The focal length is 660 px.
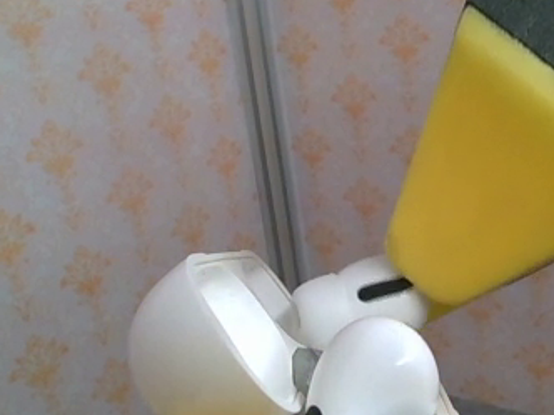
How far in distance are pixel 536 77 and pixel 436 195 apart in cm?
2.1

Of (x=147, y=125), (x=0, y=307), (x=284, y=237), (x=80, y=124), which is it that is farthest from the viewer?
(x=284, y=237)

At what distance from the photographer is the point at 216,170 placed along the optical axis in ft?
2.626

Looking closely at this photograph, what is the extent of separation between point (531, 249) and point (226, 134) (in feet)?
2.420

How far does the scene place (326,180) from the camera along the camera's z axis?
0.825 meters

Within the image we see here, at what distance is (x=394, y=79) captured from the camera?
2.371 feet

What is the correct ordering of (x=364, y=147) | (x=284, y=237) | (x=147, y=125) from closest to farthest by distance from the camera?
(x=147, y=125), (x=364, y=147), (x=284, y=237)

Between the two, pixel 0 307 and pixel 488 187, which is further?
pixel 0 307

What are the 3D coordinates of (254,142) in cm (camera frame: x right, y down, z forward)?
(-2.6, -8.1, 83.7)

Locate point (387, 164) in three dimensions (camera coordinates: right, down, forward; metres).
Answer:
(0.131, -0.051, 0.761)

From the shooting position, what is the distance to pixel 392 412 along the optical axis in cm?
6.8

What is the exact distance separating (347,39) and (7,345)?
1.528 ft

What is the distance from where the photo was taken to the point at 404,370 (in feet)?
0.228

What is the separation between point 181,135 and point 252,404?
27.73 inches

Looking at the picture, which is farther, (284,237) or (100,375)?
(284,237)

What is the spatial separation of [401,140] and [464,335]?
0.248 meters

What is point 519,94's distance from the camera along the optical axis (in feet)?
0.251

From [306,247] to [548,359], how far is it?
33.8 cm

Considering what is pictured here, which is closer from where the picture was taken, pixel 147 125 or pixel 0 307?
pixel 0 307

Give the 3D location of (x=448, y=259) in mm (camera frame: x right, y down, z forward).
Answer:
(24, 7, 91)

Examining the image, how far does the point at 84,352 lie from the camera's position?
2.227 ft

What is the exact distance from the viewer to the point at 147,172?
72.4 centimetres

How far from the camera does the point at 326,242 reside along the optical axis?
856mm
